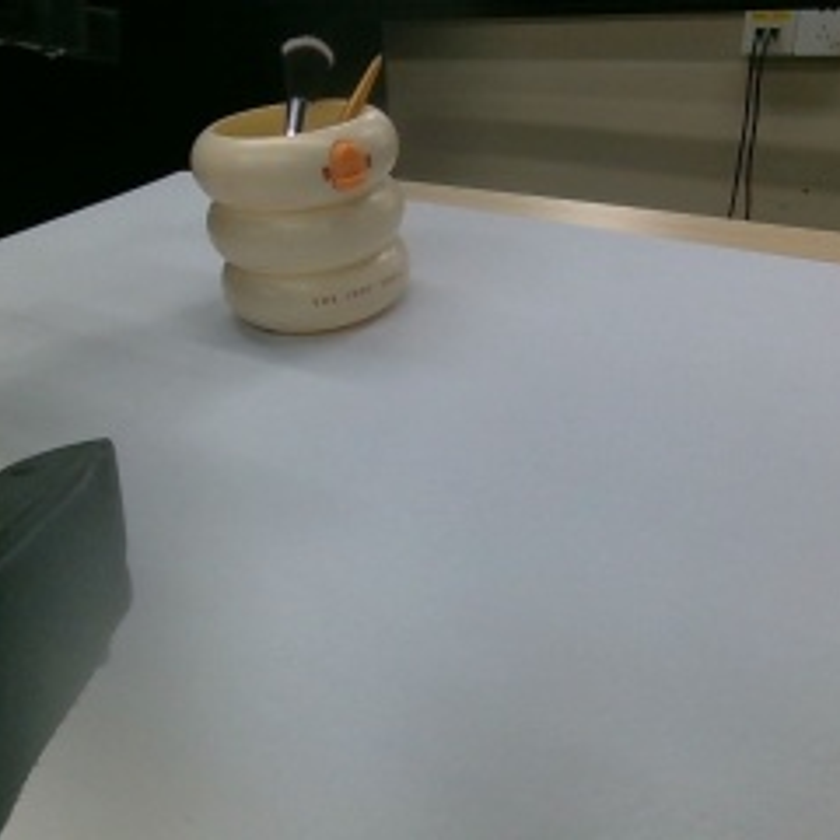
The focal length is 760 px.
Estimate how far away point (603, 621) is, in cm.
21.8
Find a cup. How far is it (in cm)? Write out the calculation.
Pixel: (302, 190)
Edges: (207, 229), (405, 205)
Apparent size = sqrt((405 - 207)**2 + (229 - 205)**2) = 199 px
Physical size ~ 9.9 cm
Distance from the camera = focal length * physical size / apparent size = 760 * 9.9 / 199 = 37.8 cm
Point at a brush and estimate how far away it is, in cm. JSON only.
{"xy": [306, 54], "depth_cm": 39.3}
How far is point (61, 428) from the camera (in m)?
0.339
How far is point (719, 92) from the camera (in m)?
1.381
